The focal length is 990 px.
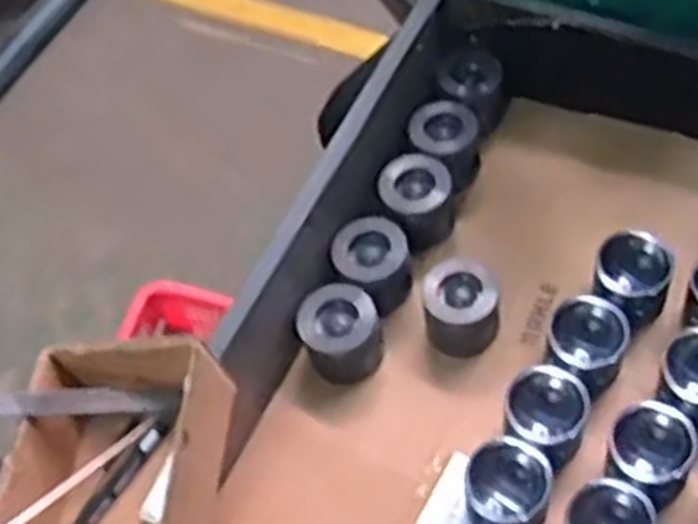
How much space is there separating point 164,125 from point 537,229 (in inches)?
31.81

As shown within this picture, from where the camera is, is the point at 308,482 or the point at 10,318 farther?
the point at 10,318

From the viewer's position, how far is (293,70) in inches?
80.95

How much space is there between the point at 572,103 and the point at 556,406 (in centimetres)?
44.0

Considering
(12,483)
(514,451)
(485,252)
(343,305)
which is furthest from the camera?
(485,252)

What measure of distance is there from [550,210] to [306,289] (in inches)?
12.65

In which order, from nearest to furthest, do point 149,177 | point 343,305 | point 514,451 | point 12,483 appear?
point 12,483 < point 514,451 < point 343,305 < point 149,177

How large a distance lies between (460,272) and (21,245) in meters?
1.038

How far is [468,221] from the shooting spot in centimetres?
119.2

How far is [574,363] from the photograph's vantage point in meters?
0.988

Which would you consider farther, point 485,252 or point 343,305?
point 485,252

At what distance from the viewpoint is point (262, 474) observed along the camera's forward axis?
3.529 ft

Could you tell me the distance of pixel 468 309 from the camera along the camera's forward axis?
3.361 ft

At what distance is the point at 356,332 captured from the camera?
106.1cm

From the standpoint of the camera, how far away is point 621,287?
102.3cm

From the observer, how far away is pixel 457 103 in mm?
1185

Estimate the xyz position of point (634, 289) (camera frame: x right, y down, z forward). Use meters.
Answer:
(0.302, 0.028, 1.021)

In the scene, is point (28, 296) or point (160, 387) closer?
point (160, 387)

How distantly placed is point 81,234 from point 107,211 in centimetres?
6.7

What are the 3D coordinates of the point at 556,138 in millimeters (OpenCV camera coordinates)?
(273, -162, 1282)

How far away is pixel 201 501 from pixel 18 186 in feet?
3.735

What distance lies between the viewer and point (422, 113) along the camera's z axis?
1.153m

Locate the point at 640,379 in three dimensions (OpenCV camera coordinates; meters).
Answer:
(0.319, 0.129, 1.051)
